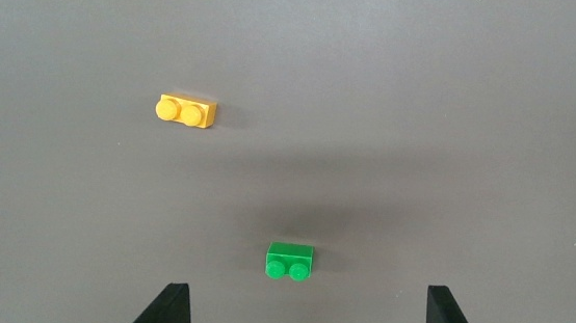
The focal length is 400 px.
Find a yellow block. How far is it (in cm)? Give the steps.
Position in the image: (190, 111)
Edge pixels: (157, 104), (214, 116)
Size in pixels = sqrt((214 - 157)**2 + (116 - 104)**2) = 58 px
True size ~ 7.2 cm
Distance = focal length * true size / size in pixels = 400 * 7.2 / 58 = 49.7 cm
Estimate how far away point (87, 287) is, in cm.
60.7
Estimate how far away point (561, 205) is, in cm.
58.5
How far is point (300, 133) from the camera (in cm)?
56.2
